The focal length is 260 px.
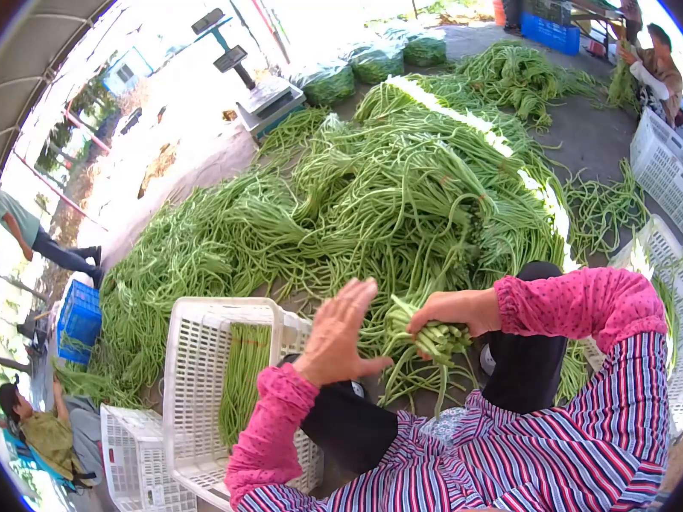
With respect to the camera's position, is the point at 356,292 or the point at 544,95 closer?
the point at 356,292

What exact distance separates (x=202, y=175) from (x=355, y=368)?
5.692 ft

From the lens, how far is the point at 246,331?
0.887m

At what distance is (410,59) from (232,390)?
216.2cm

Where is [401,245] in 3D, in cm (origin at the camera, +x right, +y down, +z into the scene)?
(17.8, -3.3, 76.6)

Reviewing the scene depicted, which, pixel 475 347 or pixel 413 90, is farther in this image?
pixel 413 90

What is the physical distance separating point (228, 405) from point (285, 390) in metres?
0.691

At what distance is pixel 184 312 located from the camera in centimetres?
70.4

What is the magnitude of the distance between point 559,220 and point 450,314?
2.312 feet

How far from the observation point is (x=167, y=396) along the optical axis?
58.4 cm

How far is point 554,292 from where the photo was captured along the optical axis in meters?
0.222

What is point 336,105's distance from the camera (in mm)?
1473

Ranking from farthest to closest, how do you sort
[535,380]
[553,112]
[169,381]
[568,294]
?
[553,112] > [169,381] > [535,380] > [568,294]

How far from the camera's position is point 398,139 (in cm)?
78.1

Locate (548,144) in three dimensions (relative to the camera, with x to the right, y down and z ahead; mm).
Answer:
(960, -524, 853)

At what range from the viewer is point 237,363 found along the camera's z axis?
84.4 centimetres

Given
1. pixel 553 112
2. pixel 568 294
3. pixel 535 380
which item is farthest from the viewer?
pixel 553 112

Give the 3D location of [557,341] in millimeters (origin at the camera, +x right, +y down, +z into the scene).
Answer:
(349, 139, 301)

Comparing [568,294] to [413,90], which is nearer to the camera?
[568,294]

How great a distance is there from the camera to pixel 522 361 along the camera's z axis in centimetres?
31.5

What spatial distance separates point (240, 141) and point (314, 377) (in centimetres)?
175.8

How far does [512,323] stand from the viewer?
251mm

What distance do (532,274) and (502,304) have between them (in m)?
0.200
